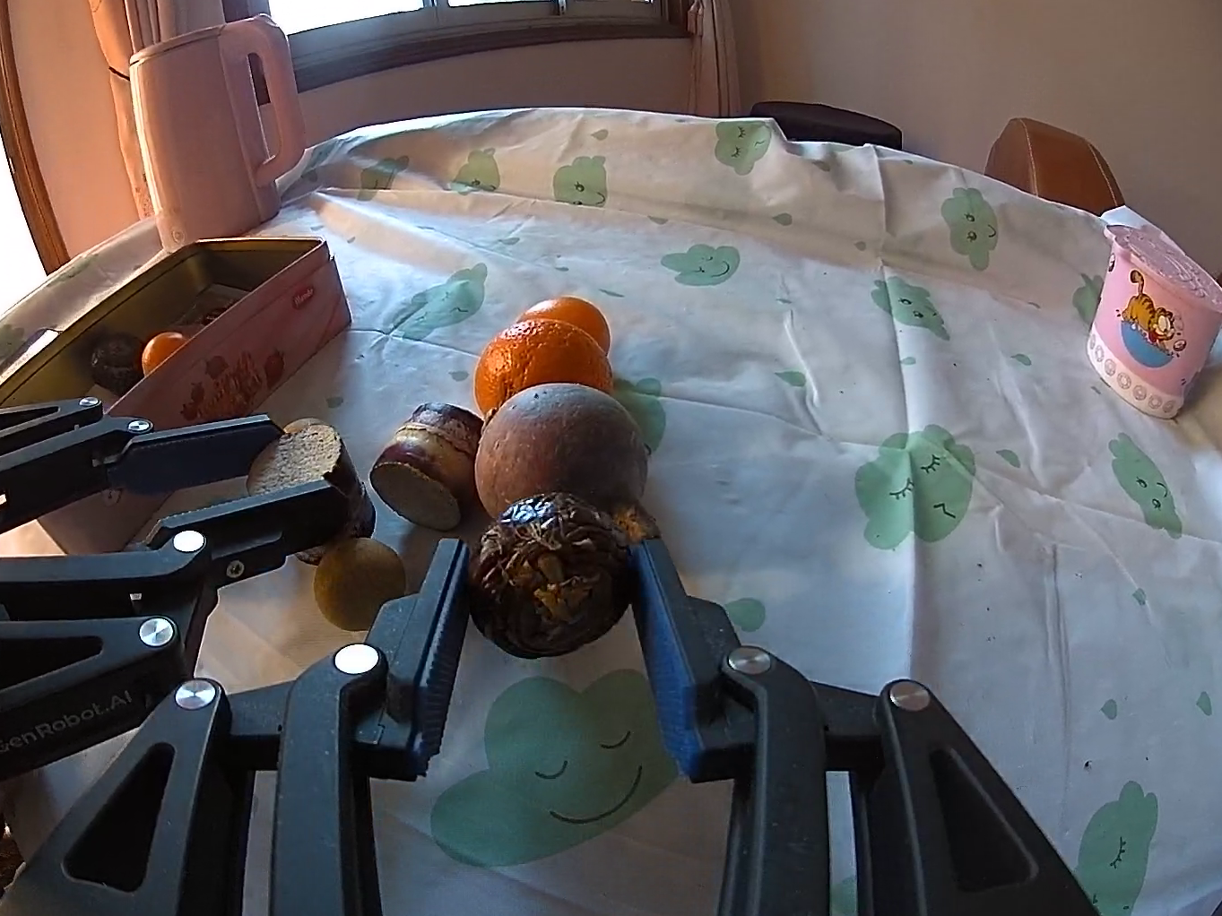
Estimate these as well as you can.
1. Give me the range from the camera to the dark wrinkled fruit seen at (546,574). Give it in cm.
9.8 centimetres
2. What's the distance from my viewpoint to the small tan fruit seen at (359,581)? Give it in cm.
13.7 centimetres
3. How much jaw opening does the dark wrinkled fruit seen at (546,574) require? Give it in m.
0.031 metres
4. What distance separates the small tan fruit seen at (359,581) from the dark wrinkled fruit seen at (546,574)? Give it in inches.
2.6 inches
